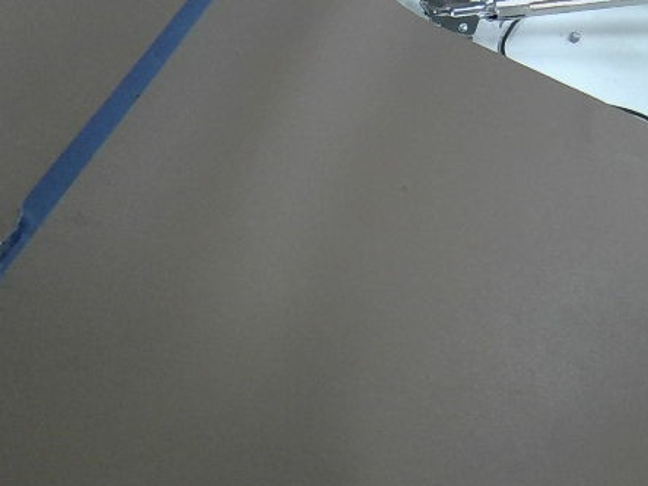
> Is the distance from the camera to the point at (308, 459) smaller than the distance from the camera to the point at (634, 213)?
Yep.
> Next, the distance between the point at (305, 91) and the point at (447, 123). Measure in millimeters. Digits only.
68
> For this image, is the point at (447, 123) less than 100 millimetres away from the camera?
Nope.
> is the camera less than 200 millimetres away from the point at (580, 251)
Nope.
